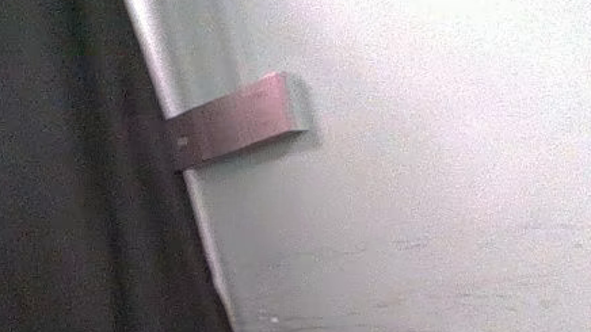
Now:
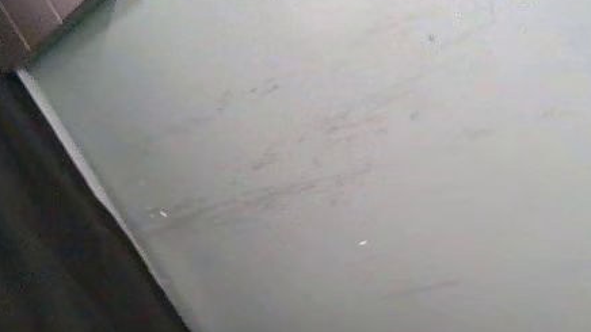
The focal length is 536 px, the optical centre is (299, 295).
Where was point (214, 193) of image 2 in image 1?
[331, 316]
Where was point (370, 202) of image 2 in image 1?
out of view
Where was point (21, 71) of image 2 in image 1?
[190, 170]
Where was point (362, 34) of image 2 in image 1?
[515, 226]
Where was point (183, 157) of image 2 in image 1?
[312, 279]
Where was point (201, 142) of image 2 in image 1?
[334, 271]
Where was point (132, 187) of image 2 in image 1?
[253, 289]
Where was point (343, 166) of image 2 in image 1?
[464, 327]
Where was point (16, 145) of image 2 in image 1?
[166, 230]
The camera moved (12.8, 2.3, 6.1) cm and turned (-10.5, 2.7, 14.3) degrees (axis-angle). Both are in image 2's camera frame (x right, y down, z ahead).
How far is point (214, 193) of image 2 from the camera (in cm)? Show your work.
Same point in image 1: (331, 316)
Lens distortion: small
Corrected for the turn = (331, 316) rotated by (10.5, -2.7, -14.3) degrees = (298, 213)
Disparity in x = 298 - 214 = 84 px
Pixels from centre = 298 - 299 = -1 px
Depth = (focal length * move right - pixels from centre * move ahead) / disparity = (536 * 12.8 - (-1) * 6.1) / 84 = (6860.8 - (-6.1)) / 84 = 6866.9 / 84 = 81.7 cm
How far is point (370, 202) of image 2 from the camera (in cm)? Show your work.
Same point in image 1: out of view, so can't triangulate
Depth ≈ 71.5 cm
